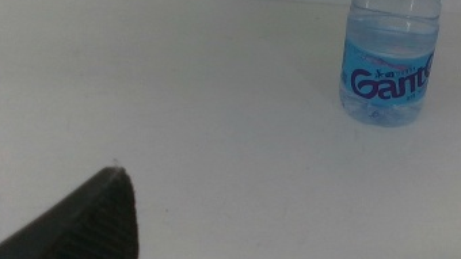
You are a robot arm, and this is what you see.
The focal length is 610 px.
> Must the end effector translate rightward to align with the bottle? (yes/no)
yes
